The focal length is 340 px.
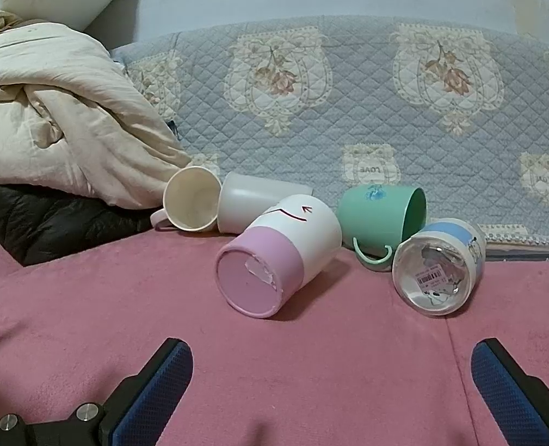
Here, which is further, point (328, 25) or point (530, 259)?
point (328, 25)

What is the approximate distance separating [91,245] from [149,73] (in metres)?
0.41

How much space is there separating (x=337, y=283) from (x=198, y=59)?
51.2cm

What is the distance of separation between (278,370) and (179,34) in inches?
26.40

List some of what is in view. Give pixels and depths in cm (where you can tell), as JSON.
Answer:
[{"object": "pink-and-white mug", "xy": [279, 252], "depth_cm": 25.0}, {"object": "white mug", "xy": [192, 198], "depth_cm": 43.2}, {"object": "white tumbler", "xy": [258, 203]}, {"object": "green mug", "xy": [383, 214], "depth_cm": 35.1}, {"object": "glass cup", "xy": [440, 266]}]

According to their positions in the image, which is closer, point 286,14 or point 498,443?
point 498,443

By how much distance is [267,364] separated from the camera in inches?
8.37

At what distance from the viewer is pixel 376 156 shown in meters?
0.50

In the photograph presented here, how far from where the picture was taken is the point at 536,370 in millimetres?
168

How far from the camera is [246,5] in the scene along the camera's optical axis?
609 mm

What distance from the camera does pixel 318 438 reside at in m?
0.16

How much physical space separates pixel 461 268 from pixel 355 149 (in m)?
0.29

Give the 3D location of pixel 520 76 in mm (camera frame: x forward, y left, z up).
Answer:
(419, -404, 264)

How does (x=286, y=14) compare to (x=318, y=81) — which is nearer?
(x=318, y=81)

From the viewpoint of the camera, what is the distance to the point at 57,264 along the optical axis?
331mm

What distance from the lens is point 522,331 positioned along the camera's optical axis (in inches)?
8.47

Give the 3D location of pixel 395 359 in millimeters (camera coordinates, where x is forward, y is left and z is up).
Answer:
(223, -88, -102)

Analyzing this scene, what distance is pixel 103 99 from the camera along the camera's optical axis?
15.63 inches
